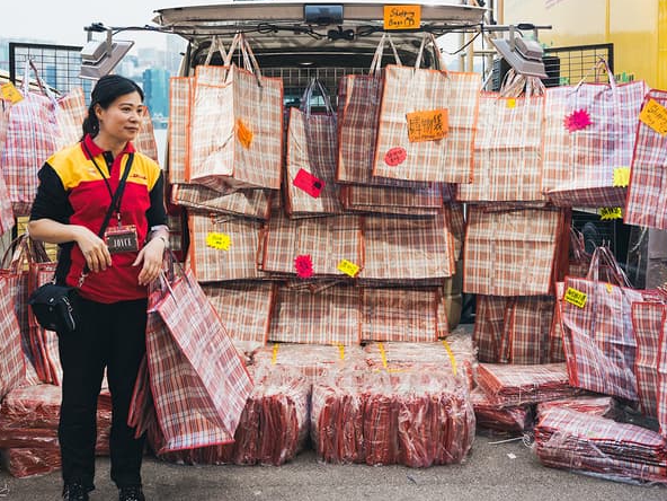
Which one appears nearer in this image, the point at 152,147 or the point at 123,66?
the point at 152,147

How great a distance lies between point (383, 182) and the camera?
15.7ft

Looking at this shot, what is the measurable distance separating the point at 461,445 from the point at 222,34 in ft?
8.89

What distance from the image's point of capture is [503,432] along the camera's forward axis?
169 inches

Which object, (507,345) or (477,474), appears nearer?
(477,474)

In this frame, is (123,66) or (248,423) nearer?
(248,423)

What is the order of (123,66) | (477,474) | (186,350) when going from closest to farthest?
1. (186,350)
2. (477,474)
3. (123,66)

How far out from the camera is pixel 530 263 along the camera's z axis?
198 inches

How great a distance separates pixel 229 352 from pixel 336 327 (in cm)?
154

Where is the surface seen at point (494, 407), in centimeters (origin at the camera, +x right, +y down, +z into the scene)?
(86, 85, 426)

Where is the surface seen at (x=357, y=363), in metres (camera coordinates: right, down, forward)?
(0.14, 0.64, 4.45)

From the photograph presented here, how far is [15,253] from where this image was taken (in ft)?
13.8

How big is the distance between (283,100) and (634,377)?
2.58 metres

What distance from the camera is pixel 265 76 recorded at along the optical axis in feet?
17.4

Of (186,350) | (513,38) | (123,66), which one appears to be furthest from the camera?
(123,66)

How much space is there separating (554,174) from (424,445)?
6.43ft

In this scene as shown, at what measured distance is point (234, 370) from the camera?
3.57 metres

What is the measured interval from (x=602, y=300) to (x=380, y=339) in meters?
1.39

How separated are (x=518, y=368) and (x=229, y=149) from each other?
2096mm

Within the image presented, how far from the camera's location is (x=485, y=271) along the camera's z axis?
5097 mm

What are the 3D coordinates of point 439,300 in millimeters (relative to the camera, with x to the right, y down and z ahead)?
(695, 328, 5149)

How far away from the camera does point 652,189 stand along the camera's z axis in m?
4.08

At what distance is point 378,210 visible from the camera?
4969 millimetres
